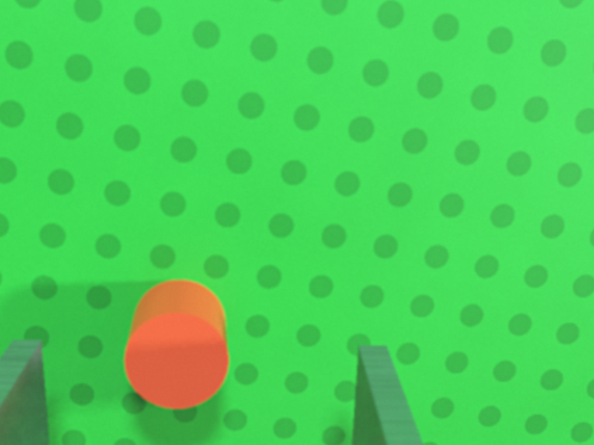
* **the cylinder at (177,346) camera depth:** 150mm
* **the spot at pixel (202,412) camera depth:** 177mm
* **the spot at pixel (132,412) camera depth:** 175mm
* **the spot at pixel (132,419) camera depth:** 176mm
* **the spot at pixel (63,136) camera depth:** 158mm
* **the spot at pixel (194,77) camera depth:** 159mm
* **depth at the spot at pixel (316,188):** 168mm
